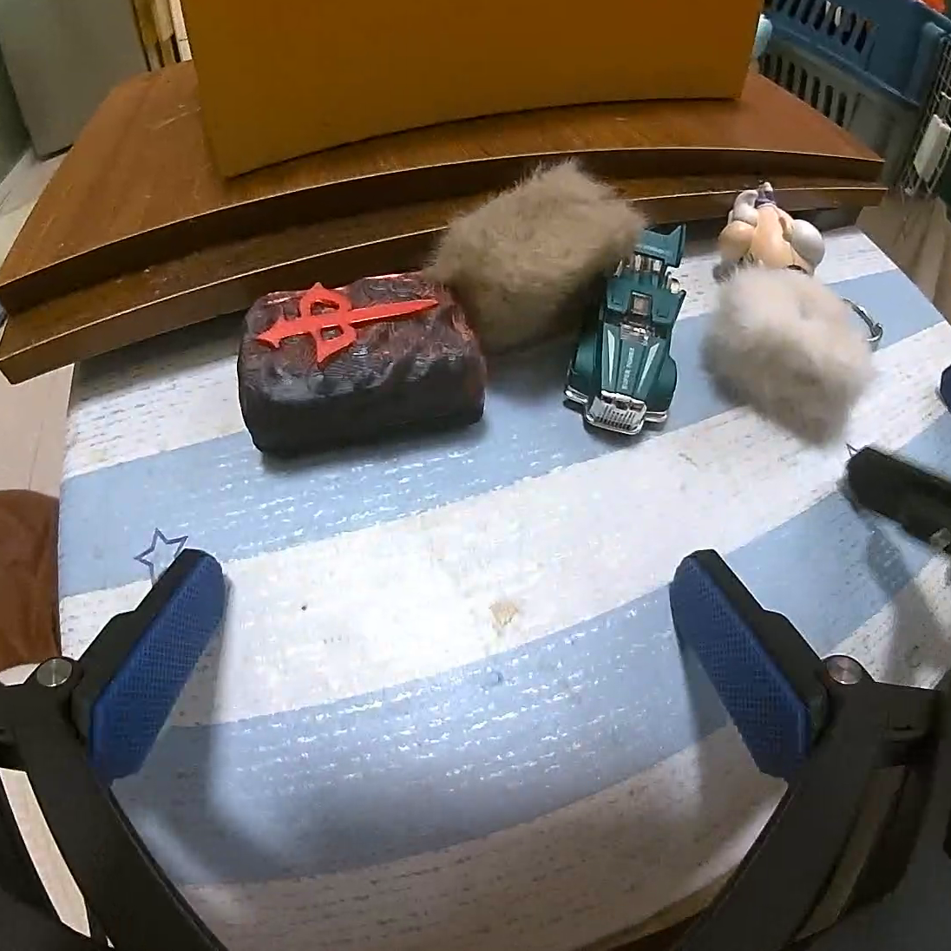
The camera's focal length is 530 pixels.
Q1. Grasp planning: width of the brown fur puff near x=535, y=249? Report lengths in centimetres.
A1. About 3.8 centimetres.

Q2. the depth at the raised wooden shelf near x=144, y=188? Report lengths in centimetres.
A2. About 14.9 centimetres.

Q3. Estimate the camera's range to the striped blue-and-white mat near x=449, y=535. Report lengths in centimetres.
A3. About 12.0 centimetres.

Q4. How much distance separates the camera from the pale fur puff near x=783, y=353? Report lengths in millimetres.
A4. About 121 millimetres.

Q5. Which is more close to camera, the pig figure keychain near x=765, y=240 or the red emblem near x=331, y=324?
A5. The red emblem.

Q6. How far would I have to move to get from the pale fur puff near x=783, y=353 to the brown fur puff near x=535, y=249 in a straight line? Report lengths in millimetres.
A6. About 72 millimetres.

